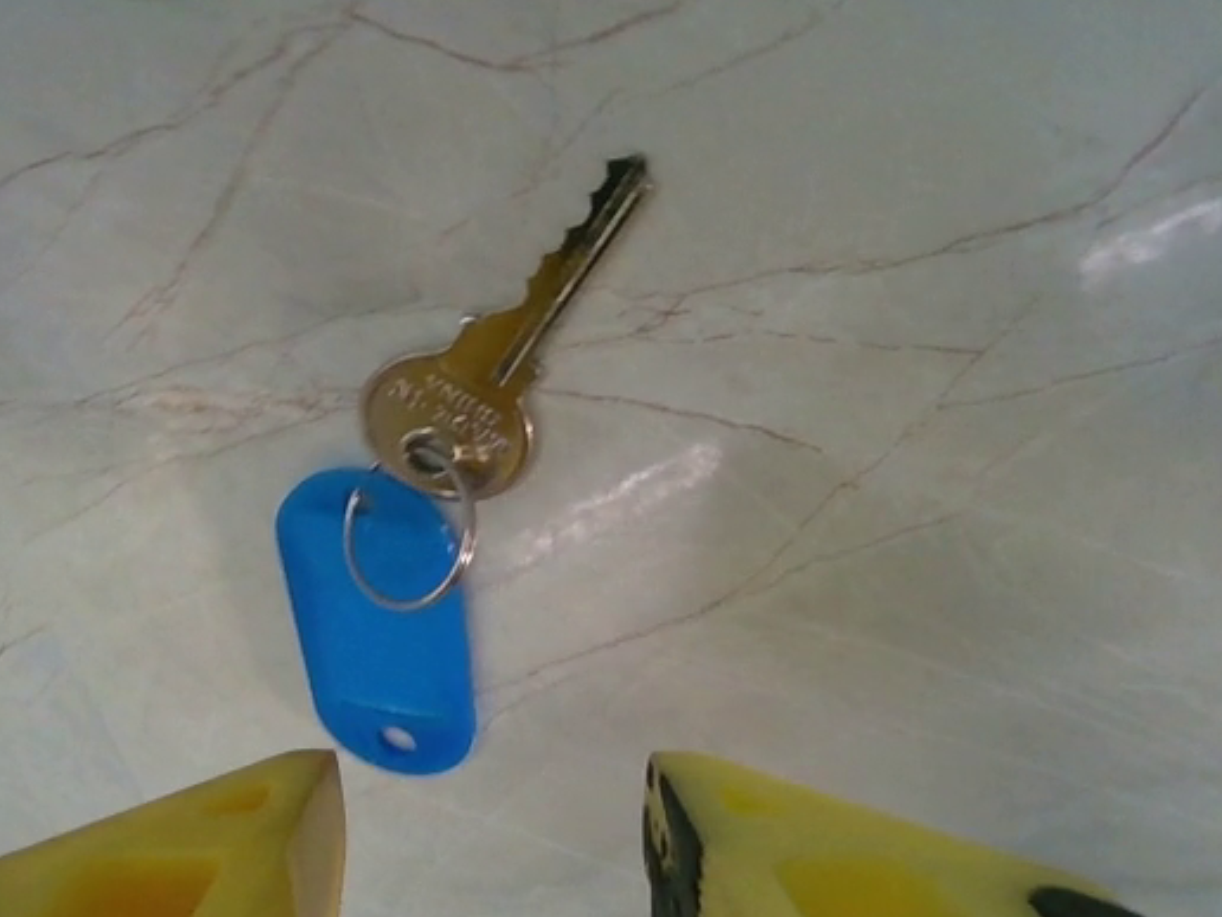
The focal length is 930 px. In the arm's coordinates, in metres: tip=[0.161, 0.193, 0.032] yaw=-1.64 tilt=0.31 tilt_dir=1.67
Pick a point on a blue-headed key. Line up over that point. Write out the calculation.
Blue-headed key: pixel (375, 614)
Where the gripper would land: (545, 654)
Error right in the picture ≈ -0.020 m
Error up in the picture ≈ 0.005 m
Picture right, in the arm's axes = (cos(yaw), sin(yaw)) = (cos(-1.64), sin(-1.64)) = (-0.069, -0.998)
Picture up, in the arm's axes = (-sin(yaw), cos(yaw)) = (0.998, -0.069)
Move = error right × picture right + error up × picture up = -0.020 × (-0.069, -0.998) + 0.005 × (0.998, -0.069) = (0.006, 0.020) m
Target = tip + move = (0.161, 0.193) + (0.006, 0.020) = (0.167, 0.213) m
Length of the move = √(0.006² + 0.020²) = 0.021 m
Lined up before moving (within 0.02 m)? 0.021 ≥ 0.02, so no
